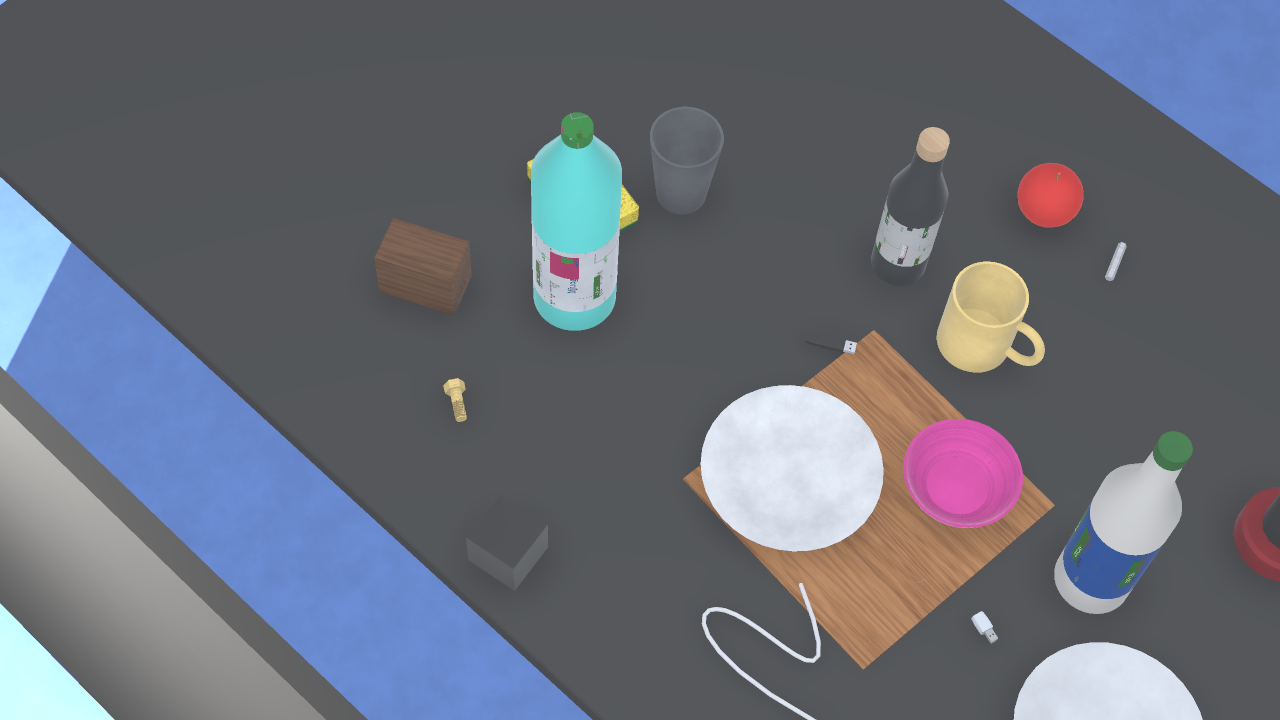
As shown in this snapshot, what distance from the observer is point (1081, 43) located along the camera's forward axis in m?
3.36

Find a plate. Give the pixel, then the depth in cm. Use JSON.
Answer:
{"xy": [792, 468], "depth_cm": 200.3}

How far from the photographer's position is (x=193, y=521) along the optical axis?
9.459 ft

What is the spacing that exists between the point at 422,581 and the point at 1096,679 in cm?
121.1

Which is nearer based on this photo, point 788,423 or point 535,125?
point 788,423

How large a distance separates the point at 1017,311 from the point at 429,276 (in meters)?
0.61

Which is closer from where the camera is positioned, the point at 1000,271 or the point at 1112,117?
the point at 1000,271

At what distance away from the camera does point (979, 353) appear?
2.03 meters

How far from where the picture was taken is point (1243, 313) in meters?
2.12

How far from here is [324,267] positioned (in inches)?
82.73

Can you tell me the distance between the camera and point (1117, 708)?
6.222 ft

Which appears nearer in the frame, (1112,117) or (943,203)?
(943,203)

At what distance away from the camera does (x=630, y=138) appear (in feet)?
7.20

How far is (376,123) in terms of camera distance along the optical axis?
2192 mm

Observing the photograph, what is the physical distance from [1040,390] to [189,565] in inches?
38.98

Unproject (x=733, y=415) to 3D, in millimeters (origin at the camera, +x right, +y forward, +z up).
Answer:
(96, 2016, -57)

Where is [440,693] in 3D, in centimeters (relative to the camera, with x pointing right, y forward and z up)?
(-28.1, 277.3, -46.9)

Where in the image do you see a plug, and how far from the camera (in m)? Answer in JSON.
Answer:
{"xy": [984, 626], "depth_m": 1.923}

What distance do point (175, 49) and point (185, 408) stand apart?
2.848 feet
